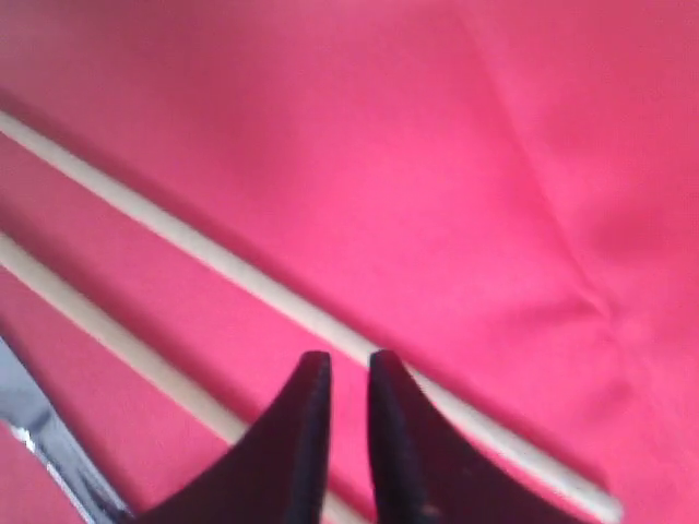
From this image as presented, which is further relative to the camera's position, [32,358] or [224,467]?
[32,358]

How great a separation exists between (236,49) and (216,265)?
0.072m

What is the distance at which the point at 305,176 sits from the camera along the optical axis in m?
0.172

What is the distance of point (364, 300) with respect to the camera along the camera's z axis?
0.167m

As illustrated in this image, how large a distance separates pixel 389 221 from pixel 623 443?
0.102 metres

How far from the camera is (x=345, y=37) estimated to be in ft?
0.599

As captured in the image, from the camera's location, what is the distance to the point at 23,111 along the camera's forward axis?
16.4 centimetres

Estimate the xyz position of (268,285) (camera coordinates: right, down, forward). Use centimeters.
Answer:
(-2.4, 1.4, 16.3)

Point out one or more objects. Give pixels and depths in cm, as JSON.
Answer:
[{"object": "chopstick", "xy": [217, 255], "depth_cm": 16.3}, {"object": "red cloth", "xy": [492, 164], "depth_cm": 18.1}]

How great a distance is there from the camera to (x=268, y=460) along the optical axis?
7.5 cm

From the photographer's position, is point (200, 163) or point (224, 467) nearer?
point (224, 467)

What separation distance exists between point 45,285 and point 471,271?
0.128 m

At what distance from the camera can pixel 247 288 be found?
162 mm

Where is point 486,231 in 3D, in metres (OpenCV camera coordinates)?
(0.046, -0.003, 0.177)

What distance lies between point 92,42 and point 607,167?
0.573 ft

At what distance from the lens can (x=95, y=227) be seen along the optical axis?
0.161 meters

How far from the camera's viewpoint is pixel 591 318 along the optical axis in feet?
0.583

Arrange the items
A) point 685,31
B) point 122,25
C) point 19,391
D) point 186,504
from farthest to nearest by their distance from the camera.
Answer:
point 685,31 > point 122,25 > point 19,391 > point 186,504
